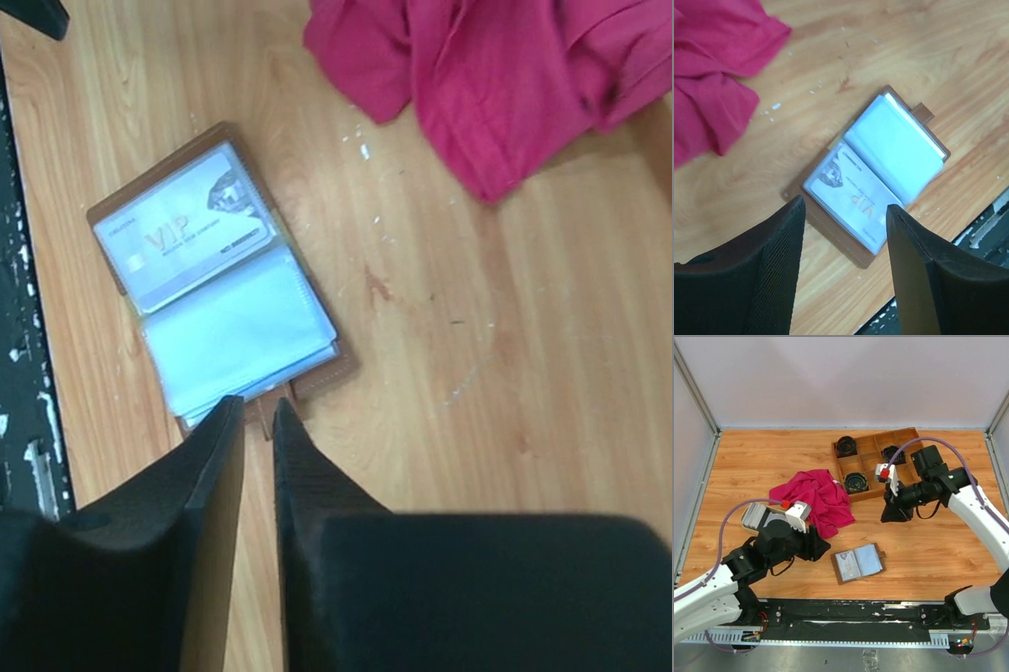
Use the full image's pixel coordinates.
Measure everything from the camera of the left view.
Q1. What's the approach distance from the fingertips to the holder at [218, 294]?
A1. 5.9 in

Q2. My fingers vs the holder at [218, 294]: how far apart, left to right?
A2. 1.1 in left

